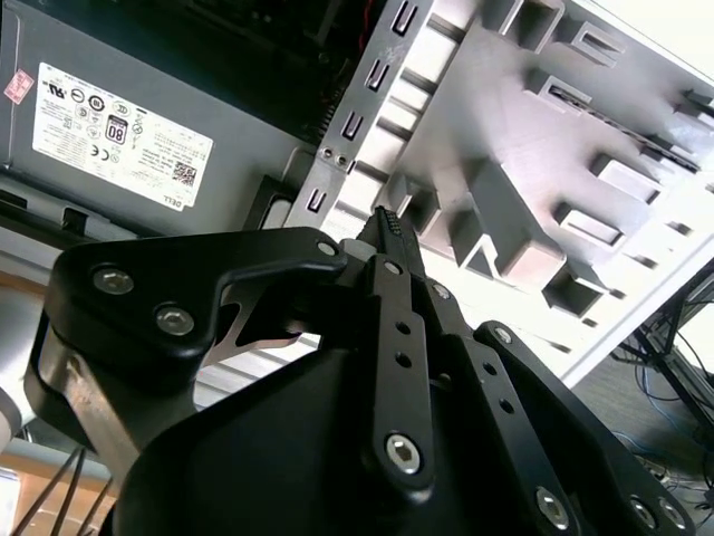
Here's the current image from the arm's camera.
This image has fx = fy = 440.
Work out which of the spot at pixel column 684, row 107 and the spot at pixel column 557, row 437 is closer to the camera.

the spot at pixel column 557, row 437

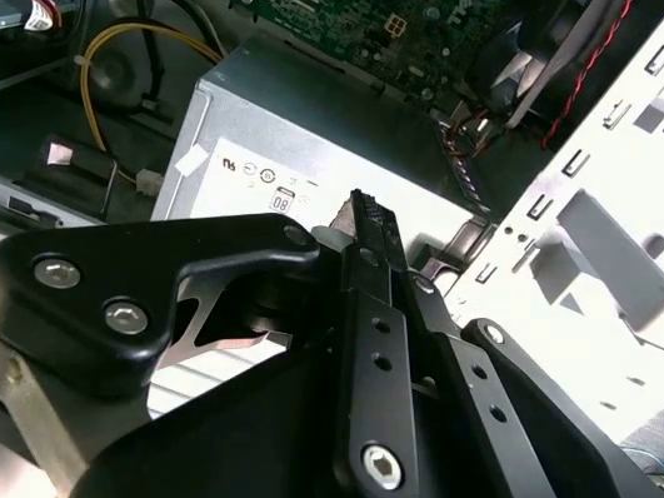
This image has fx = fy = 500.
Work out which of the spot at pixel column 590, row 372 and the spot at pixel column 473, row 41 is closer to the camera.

the spot at pixel column 473, row 41

